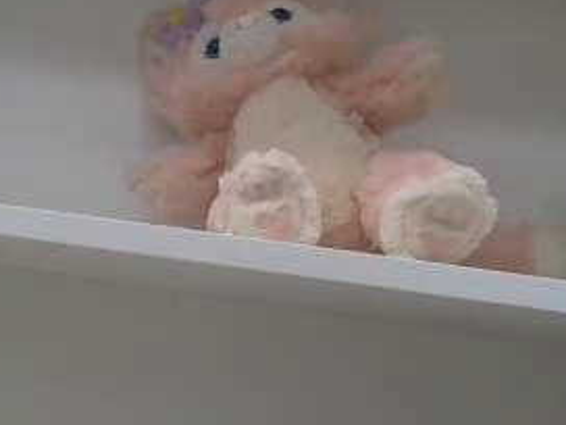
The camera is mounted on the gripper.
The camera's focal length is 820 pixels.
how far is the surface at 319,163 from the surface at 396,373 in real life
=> 21.0 cm
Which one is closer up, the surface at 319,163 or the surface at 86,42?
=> The surface at 319,163
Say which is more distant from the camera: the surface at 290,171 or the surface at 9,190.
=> The surface at 9,190
